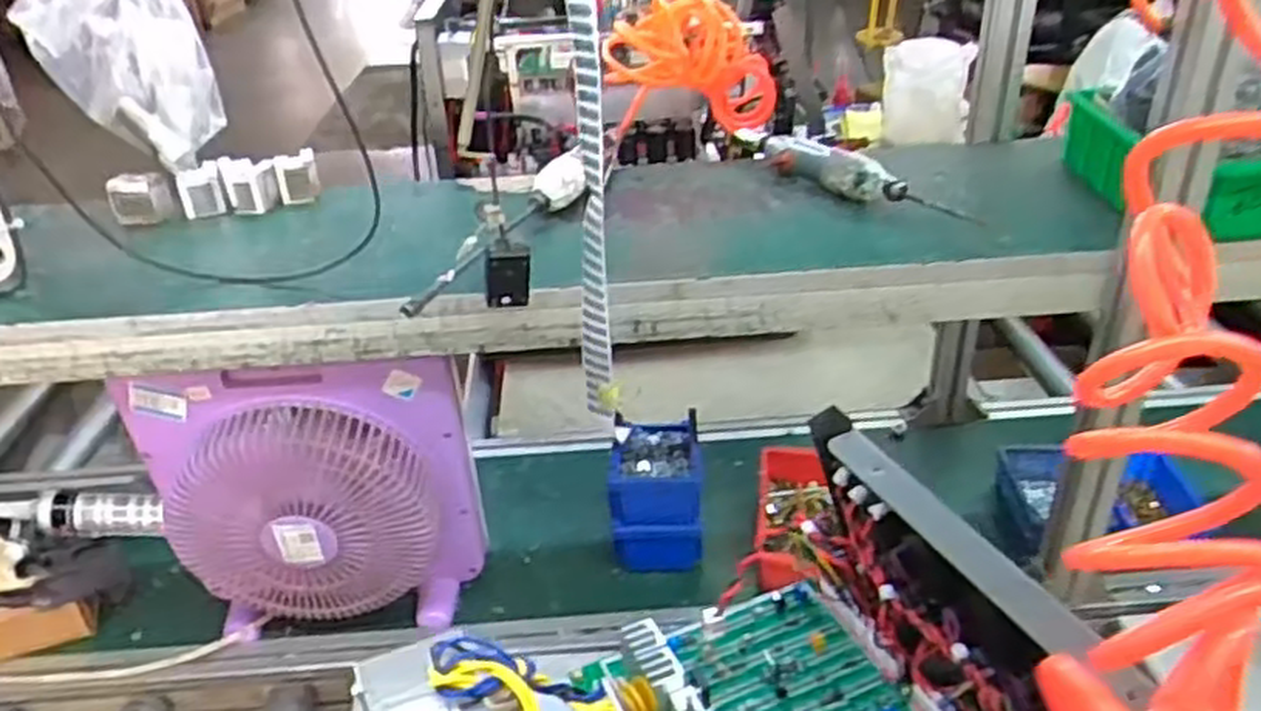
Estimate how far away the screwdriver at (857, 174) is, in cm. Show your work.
Opposite edges: (734, 134), (980, 221)
Actual size across the line of sight ≈ 26.9 cm
Size in pixels = √((980 - 734)² + (221 - 134)²) = 261 px
Focal length ≈ 900 px
Distance = focal length · actual size / size in pixels = 900 · 26.9 / 261 = 92.8 cm
